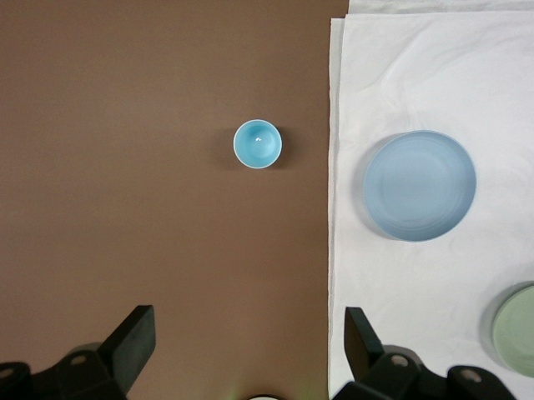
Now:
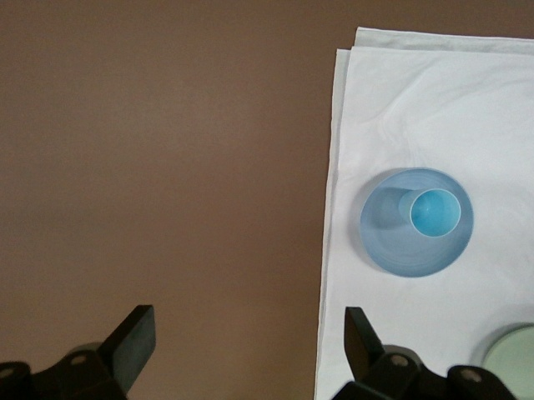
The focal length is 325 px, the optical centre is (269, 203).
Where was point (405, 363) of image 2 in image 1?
on the gripper
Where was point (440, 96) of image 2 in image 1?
[437, 58]
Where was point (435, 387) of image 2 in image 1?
on the gripper
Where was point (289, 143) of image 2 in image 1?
[289, 115]
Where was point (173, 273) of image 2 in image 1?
[182, 252]
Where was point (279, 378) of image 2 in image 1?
[292, 351]
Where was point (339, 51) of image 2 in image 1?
[333, 20]
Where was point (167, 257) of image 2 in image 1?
[175, 237]
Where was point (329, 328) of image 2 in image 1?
[339, 298]
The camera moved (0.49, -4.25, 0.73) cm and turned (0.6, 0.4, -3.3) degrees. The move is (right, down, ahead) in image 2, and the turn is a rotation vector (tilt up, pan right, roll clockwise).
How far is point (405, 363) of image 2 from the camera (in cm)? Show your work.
In image 1: it moves with the camera, so can't triangulate
Depth ≈ 10.3 cm
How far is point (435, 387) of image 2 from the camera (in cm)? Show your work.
In image 1: it moves with the camera, so can't triangulate
Depth ≈ 9.9 cm
